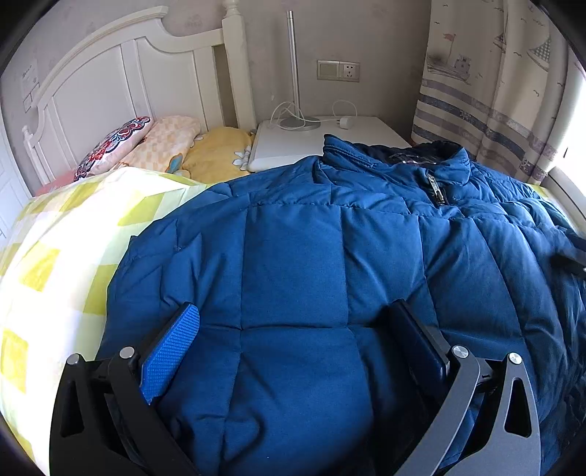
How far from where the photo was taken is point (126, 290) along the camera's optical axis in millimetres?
107

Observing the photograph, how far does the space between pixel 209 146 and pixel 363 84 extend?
64.4 cm

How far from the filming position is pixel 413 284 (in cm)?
11.5

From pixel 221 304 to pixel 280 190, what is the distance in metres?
0.09

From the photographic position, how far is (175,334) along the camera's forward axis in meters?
0.08

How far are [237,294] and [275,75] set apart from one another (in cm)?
86.5

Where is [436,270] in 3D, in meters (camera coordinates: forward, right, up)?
(0.118, 0.087, -0.017)

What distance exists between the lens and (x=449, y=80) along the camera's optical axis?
0.43m

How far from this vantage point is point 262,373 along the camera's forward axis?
8.7 centimetres

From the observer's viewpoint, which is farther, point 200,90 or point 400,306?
point 200,90

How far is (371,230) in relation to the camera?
0.13 meters

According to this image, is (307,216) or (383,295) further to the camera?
(307,216)

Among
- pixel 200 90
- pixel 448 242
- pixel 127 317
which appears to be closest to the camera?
pixel 127 317

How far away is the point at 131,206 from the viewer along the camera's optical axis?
0.22 m

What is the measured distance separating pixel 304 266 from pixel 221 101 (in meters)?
0.86

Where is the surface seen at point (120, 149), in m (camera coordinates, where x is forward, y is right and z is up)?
(0.499, -0.535, 0.286)

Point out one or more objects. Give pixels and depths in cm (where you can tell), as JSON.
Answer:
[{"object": "large blue quilted puffer jacket", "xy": [311, 256], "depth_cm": 12.3}, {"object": "white nightstand", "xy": [319, 143]}, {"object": "striped curtain", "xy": [494, 92]}, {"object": "white headboard", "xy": [121, 81]}]

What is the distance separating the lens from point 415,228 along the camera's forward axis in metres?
0.13
